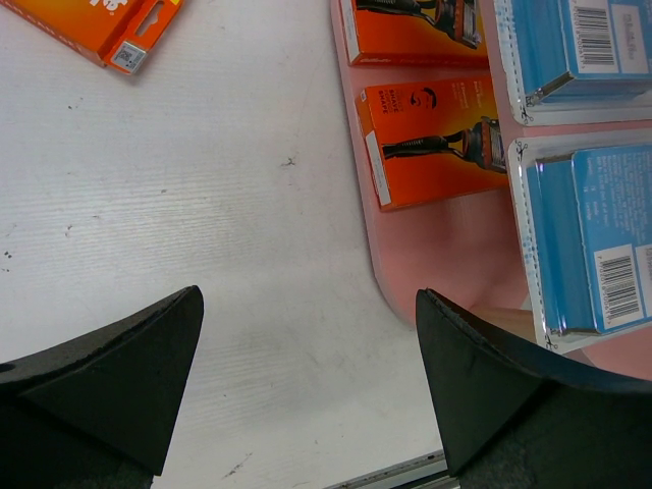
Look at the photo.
Input: Find the depth of the spot at pixel x=47, y=68. I need it in inches.
Output: around 11.5 inches
Input: Would you say the spot at pixel x=476, y=133 sits under 20 inches away from the camera?
Output: yes
Input: Is the spot at pixel x=367, y=296 out past 30 inches from the camera?
Output: no
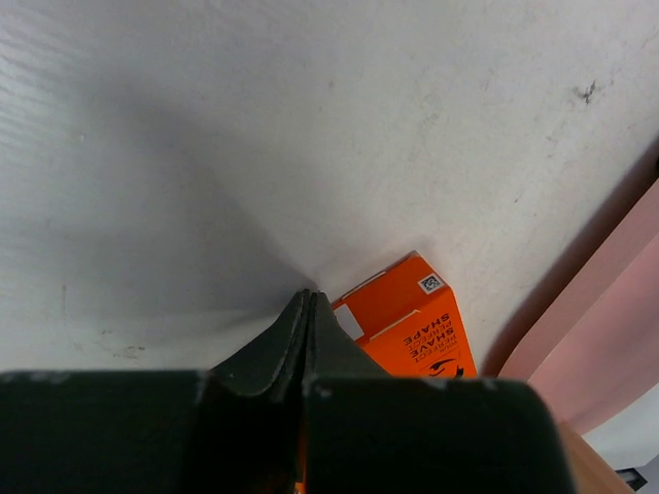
Input: Find the depth of the spot at pixel x=516, y=289. I need it in inches.
Output: around 8.1 inches
Input: Would you say the spot at pixel x=594, y=308 sits under 20 inches away from the camera?
Output: yes
Input: Is the spot at pixel x=170, y=327 out past 8 inches from the camera?
Output: no
